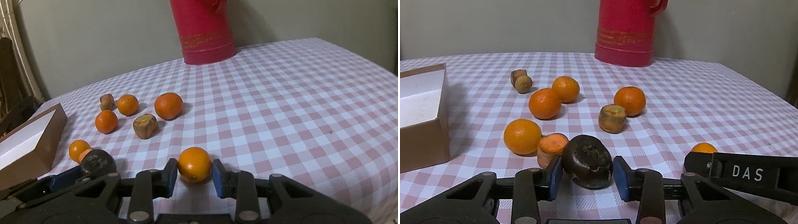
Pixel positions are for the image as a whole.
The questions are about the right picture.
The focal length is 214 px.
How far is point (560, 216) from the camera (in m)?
0.134
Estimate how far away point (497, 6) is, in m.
0.513
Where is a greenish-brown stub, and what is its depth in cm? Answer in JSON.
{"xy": [613, 118], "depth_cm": 22.6}
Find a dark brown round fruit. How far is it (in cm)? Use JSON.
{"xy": [587, 163], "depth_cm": 14.0}
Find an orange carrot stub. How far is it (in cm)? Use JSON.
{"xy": [550, 144], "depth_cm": 16.7}
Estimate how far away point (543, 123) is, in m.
0.242
